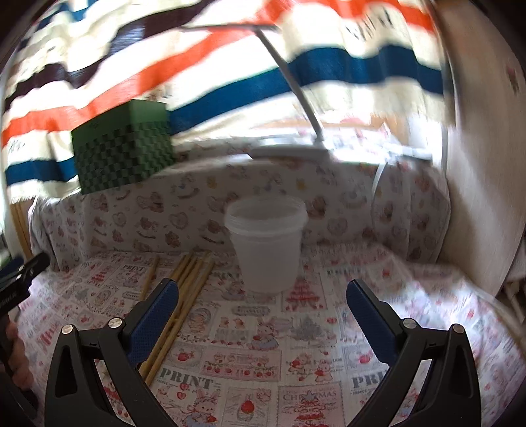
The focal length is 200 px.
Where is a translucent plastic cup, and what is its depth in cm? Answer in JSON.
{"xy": [265, 226], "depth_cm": 19.6}
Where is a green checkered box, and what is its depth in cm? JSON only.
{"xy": [125, 144], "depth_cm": 23.6}
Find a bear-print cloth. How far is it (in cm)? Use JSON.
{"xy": [291, 356], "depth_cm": 15.5}
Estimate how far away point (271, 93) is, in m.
0.319
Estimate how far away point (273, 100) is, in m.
0.326
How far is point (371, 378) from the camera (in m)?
0.115
